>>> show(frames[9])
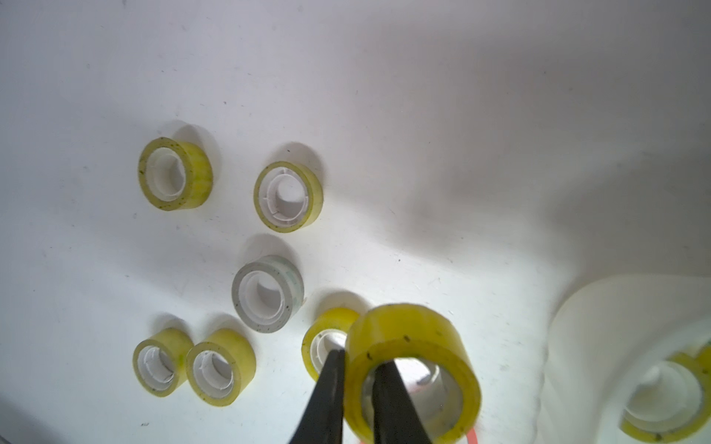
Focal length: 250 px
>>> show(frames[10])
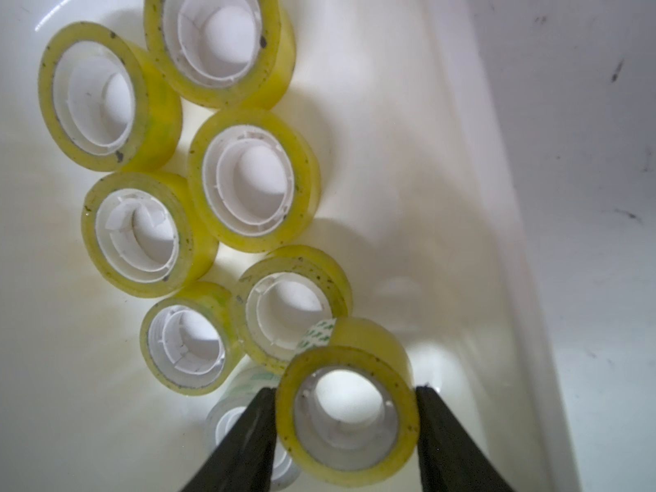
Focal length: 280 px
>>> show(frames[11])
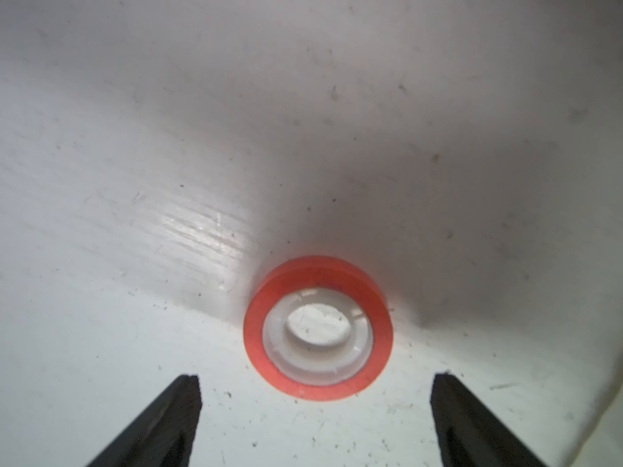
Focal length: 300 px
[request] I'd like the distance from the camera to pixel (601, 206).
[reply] 3.7 inches
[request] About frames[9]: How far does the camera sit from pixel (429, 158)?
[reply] 5.9 inches
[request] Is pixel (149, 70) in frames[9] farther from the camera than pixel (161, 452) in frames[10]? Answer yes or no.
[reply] Yes
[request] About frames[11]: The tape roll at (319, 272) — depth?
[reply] 4.0 inches
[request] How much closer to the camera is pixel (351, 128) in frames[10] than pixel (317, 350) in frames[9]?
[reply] 2.2 inches
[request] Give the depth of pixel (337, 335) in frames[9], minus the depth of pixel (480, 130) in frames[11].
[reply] 3.4 inches
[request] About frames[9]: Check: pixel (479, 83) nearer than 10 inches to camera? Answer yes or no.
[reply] Yes
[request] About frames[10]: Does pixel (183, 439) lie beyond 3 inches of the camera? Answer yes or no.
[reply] Yes
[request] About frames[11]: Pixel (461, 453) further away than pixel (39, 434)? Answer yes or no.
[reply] No
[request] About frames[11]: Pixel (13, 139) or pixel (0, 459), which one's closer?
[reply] Pixel (13, 139)
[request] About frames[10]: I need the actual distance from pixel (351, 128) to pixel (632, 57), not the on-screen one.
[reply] 4.0 inches
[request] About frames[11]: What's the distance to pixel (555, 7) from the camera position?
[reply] 3.0 inches
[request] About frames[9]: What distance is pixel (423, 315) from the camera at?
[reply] 3.3 inches
